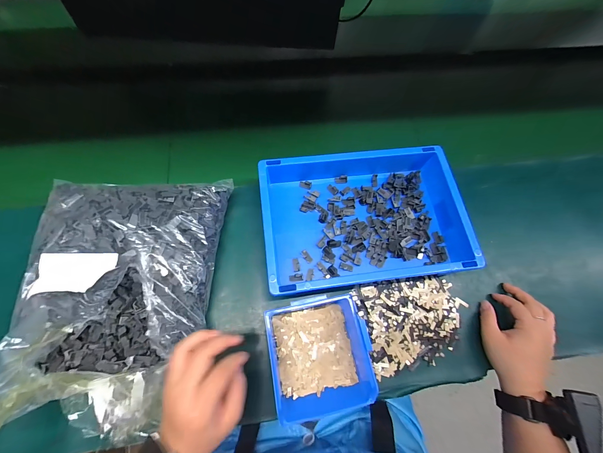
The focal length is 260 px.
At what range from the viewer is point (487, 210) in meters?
0.878

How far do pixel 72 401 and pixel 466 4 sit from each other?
3.999ft

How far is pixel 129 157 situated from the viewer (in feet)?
2.040

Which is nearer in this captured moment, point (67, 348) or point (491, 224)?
point (67, 348)

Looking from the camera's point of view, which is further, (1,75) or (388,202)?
(1,75)

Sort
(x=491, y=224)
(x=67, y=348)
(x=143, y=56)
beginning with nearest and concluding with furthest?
(x=67, y=348) < (x=143, y=56) < (x=491, y=224)

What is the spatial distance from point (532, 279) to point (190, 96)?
31.80 inches

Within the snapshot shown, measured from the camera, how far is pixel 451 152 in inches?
40.24

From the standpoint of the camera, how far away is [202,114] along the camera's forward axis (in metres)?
0.630

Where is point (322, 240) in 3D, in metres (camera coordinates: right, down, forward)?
(0.034, 0.022, 0.418)

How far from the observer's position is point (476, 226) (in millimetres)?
903

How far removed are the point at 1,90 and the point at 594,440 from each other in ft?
3.961

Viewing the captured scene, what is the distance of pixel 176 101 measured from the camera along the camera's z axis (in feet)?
2.006

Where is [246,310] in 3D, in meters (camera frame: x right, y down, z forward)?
(-0.084, 0.128, 0.394)

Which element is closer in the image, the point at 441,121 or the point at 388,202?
the point at 388,202

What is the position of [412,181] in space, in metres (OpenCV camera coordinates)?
(0.200, -0.081, 0.464)

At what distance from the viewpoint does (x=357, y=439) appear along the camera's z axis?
38.4 cm

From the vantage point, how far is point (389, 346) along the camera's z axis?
1.245ft

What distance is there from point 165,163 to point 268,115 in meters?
0.283

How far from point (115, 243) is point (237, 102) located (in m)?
0.450

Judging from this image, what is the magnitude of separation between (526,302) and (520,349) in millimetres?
70

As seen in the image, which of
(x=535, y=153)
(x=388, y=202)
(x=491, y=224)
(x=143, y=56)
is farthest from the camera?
(x=491, y=224)

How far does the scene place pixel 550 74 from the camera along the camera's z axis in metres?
0.852
